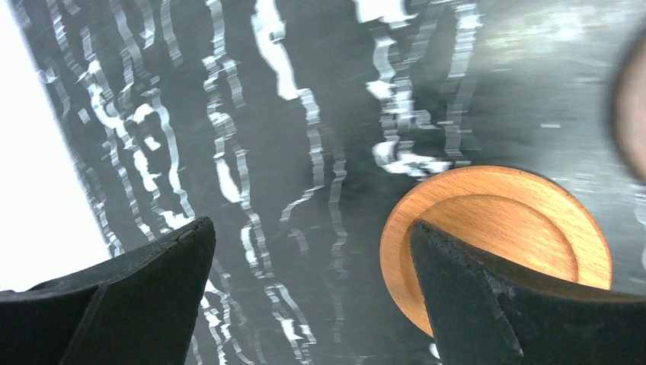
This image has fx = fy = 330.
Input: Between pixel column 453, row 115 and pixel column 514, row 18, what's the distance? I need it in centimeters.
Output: It's about 4.0 centimeters.
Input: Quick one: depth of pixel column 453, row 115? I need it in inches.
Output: 5.4 inches, roughly.
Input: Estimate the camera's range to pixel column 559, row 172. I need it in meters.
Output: 0.127 meters.
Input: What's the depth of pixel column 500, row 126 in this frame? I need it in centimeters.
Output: Close to 13.2 centimeters.
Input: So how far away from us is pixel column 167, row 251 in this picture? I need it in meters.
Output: Somewhere near 0.103 meters.
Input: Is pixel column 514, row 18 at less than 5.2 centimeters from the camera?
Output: no
